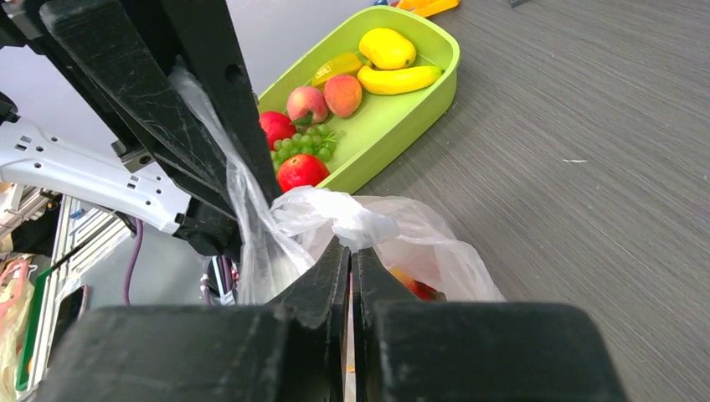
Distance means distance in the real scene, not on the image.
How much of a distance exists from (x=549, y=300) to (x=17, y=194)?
1.463m

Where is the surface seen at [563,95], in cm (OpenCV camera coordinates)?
(26.7, -13.7, 46.3)

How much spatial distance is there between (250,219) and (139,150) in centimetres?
7.6

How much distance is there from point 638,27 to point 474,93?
21.2 centimetres

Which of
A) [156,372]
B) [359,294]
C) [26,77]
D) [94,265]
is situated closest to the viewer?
[156,372]

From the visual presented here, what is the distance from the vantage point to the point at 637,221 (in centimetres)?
36.0

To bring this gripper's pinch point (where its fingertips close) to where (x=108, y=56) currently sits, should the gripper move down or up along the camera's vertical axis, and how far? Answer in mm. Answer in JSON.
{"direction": "up", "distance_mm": 66}

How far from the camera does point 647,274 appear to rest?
1.105 feet

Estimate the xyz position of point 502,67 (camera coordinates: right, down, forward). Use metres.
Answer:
(0.214, -0.198, 0.530)

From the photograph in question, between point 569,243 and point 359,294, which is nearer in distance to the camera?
point 359,294

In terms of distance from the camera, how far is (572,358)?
3.1 cm

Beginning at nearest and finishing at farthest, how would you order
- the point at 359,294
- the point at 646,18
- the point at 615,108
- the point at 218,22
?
the point at 359,294 < the point at 218,22 < the point at 615,108 < the point at 646,18

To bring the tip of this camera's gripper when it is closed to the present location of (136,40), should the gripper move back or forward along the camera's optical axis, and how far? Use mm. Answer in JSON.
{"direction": "back", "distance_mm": 26}

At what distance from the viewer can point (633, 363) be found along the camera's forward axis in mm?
312

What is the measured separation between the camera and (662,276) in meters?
0.331

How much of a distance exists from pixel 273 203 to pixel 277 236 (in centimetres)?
1.6

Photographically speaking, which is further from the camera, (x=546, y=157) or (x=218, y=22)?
(x=546, y=157)

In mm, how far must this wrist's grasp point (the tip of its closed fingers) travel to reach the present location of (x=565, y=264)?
316

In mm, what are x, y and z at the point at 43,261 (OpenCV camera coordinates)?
(-1083, 206, 1240)

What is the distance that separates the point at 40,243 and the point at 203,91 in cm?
158.6

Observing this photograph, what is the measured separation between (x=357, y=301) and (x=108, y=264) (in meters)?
0.870

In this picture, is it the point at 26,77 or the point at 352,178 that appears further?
the point at 26,77

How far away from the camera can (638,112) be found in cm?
41.0

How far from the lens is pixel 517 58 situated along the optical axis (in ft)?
1.724

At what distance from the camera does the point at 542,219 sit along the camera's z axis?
40.3 centimetres

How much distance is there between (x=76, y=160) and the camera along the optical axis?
15.77 inches

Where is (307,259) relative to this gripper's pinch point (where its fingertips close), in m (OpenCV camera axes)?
(-0.017, 0.007, 0.001)
